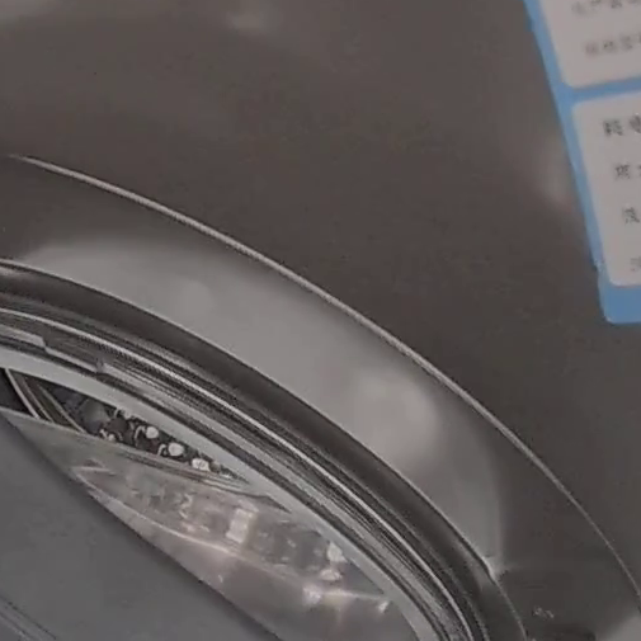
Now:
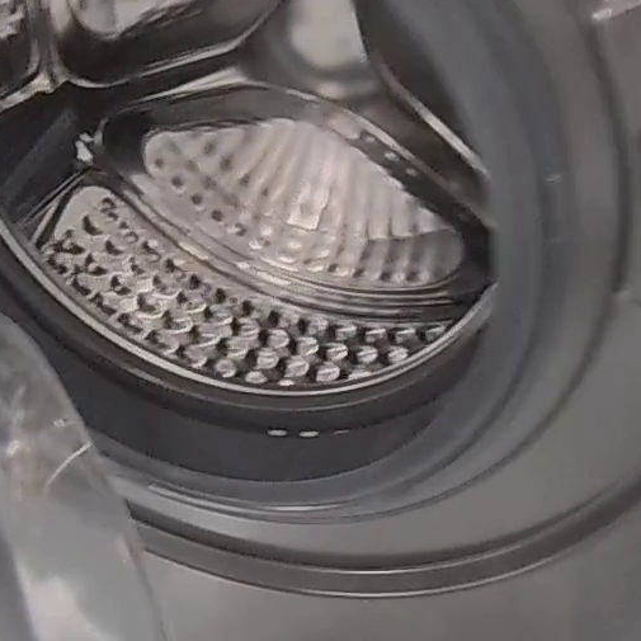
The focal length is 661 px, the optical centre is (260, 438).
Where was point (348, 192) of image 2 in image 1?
hidden
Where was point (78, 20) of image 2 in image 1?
hidden
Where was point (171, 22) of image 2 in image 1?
hidden
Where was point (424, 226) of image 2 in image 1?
hidden
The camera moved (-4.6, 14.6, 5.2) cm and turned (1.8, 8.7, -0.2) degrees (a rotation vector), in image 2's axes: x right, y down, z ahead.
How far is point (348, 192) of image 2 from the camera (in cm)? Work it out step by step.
Match in image 1: hidden, so can't triangulate
Estimated depth ≈ 49.9 cm
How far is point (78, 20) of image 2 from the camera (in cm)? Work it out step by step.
Match in image 1: hidden, so can't triangulate
Estimated depth ≈ 49.8 cm
